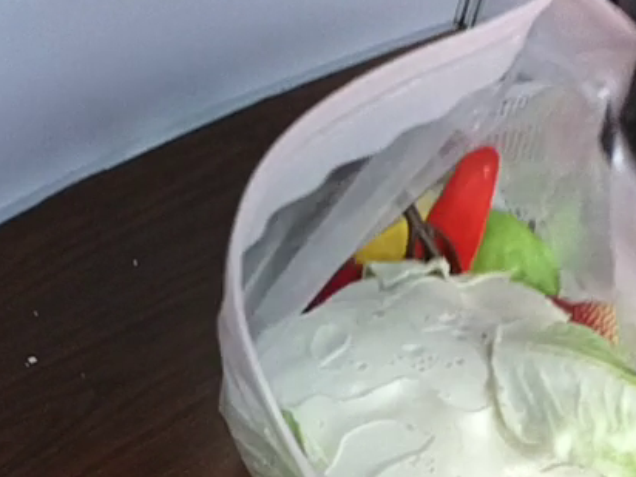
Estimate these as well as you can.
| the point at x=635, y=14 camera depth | 9.6 centimetres |
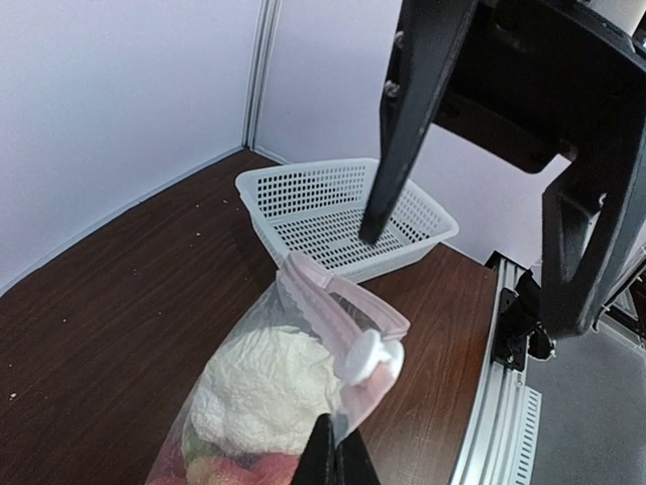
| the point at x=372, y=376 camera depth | 8.4 centimetres |
